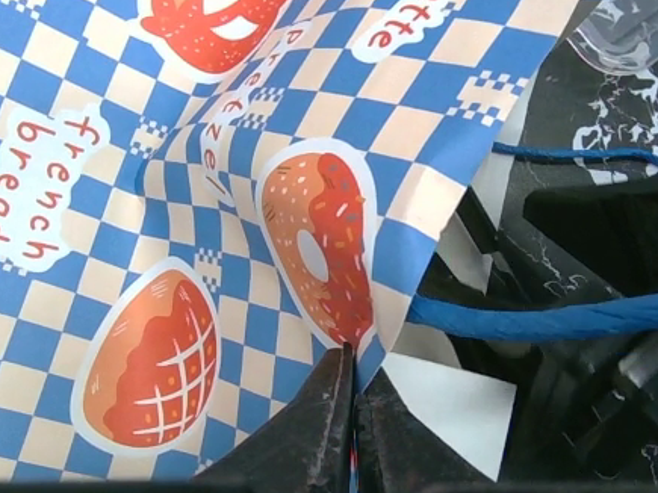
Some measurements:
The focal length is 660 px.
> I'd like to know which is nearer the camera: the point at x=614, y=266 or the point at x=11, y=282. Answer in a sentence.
Between the point at x=614, y=266 and the point at x=11, y=282, the one closer to the camera is the point at x=11, y=282.
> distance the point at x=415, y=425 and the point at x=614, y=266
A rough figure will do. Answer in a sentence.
The real-world distance between the point at x=415, y=425 and the point at x=614, y=266 is approximately 7 in.
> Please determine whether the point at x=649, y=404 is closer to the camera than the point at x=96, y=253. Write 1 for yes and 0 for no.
1
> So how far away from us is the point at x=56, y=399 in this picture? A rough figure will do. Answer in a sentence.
In this image, the depth of the point at x=56, y=399 is roughly 8 in.
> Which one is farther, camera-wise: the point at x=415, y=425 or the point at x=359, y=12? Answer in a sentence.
Between the point at x=415, y=425 and the point at x=359, y=12, the more distant from the lens is the point at x=359, y=12.
